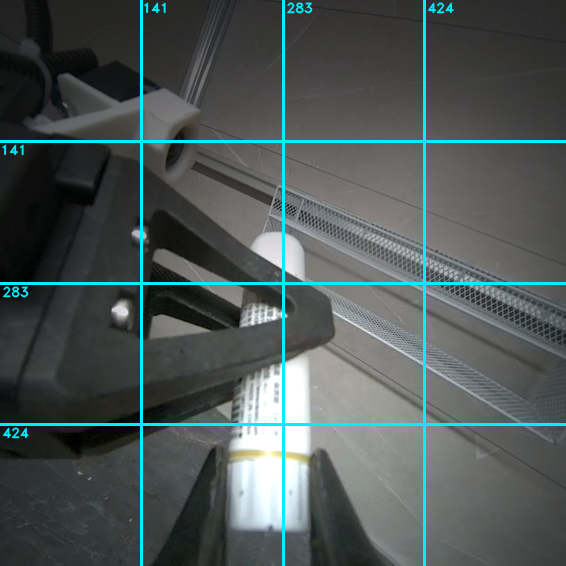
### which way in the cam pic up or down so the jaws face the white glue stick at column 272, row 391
Up

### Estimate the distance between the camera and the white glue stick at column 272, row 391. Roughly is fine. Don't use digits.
Four inches

